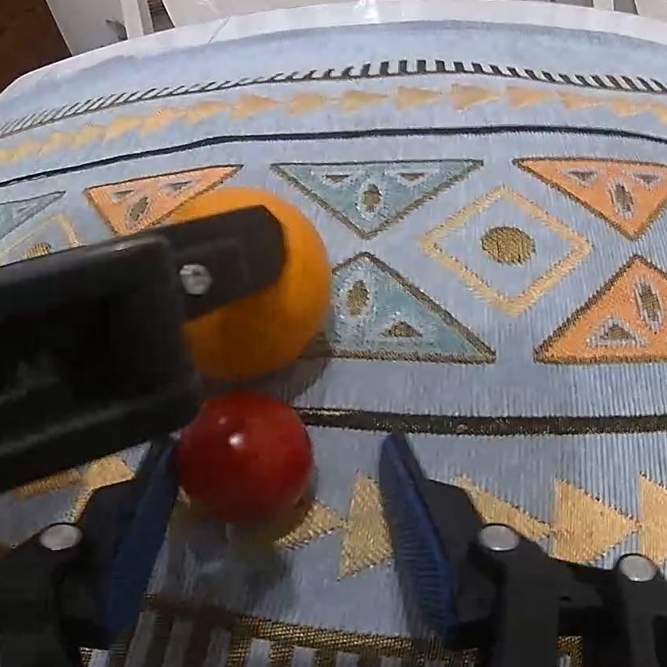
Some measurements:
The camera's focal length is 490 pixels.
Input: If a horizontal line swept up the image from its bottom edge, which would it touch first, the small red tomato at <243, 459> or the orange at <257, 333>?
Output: the small red tomato
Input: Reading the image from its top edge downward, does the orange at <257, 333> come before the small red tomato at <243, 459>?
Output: yes
